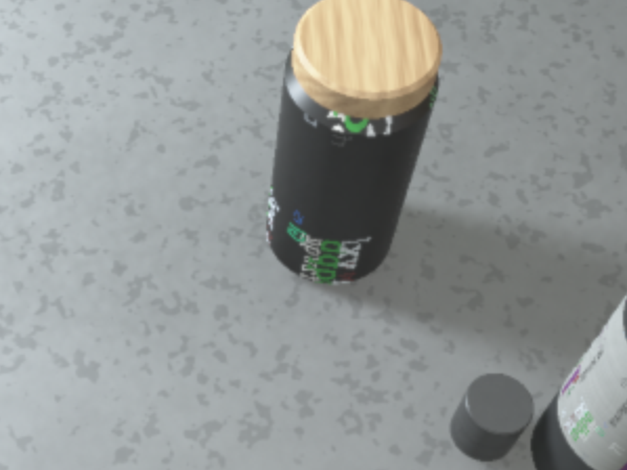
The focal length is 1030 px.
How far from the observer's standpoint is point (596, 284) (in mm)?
539

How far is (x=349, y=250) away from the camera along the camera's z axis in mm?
492

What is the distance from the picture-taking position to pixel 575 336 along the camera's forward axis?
1.704ft

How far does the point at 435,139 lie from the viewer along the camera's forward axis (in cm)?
58.3

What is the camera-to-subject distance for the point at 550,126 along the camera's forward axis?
596 millimetres
